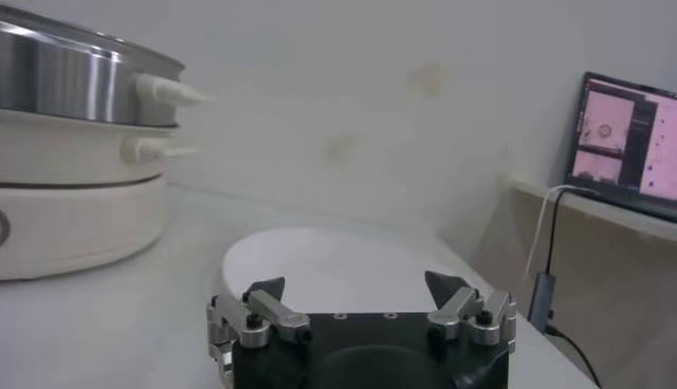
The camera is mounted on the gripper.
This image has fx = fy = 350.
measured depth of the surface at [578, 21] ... 76.8 centimetres
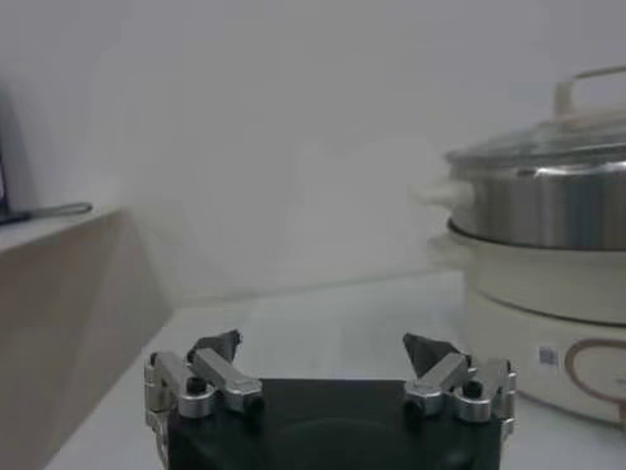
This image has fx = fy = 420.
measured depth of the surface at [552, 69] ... 69.8 centimetres
